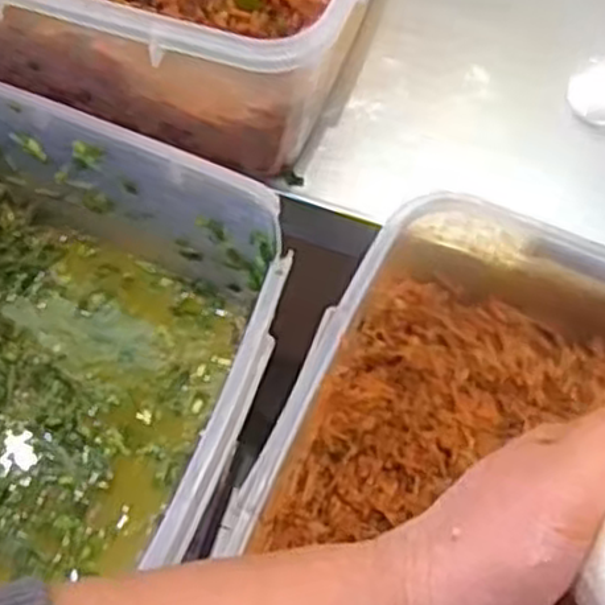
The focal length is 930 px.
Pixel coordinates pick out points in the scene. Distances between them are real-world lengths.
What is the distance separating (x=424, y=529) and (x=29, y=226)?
0.420 meters

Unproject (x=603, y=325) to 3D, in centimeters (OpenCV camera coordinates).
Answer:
(16.8, 1.1, 55.1)

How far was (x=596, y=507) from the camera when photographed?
29.0cm

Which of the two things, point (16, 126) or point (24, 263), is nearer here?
point (16, 126)

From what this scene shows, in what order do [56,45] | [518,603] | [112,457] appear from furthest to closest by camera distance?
[112,457]
[56,45]
[518,603]

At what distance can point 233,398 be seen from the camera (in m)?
0.454

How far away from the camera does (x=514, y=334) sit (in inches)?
22.58

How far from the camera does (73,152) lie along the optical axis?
53.7 centimetres

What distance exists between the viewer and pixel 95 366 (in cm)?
60.6

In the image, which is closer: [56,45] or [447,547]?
[447,547]

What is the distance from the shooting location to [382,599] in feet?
0.975

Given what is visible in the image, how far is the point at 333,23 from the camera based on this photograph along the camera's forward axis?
44.9cm

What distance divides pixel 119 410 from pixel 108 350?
0.139 feet

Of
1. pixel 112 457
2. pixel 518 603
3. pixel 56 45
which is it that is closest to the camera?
pixel 518 603

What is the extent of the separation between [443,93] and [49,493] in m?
0.358

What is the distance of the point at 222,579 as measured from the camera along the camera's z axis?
29.9 cm

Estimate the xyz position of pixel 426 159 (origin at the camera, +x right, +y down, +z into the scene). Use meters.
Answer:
(0.077, -0.092, 0.596)

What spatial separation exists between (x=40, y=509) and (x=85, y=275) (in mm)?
163

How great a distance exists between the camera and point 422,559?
29.9 centimetres

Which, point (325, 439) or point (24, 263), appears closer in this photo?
point (325, 439)

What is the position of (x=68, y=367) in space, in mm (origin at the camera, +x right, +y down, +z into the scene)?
(-155, 43, 604)

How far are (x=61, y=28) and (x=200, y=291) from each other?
210 millimetres

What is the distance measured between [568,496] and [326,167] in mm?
331
